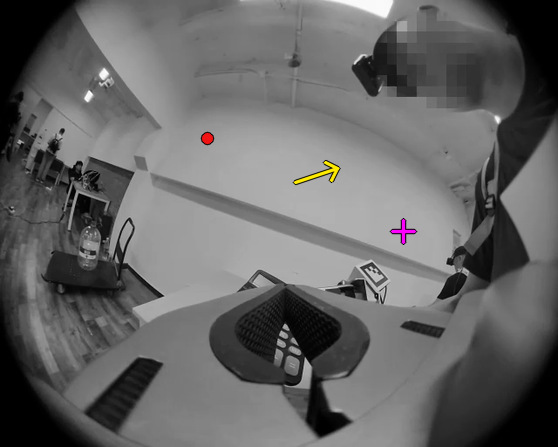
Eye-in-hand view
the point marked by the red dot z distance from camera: 1266 millimeters
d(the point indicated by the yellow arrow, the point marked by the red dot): 1461 millimeters
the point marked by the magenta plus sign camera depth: 1035 millimeters
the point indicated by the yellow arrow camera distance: 1130 millimeters
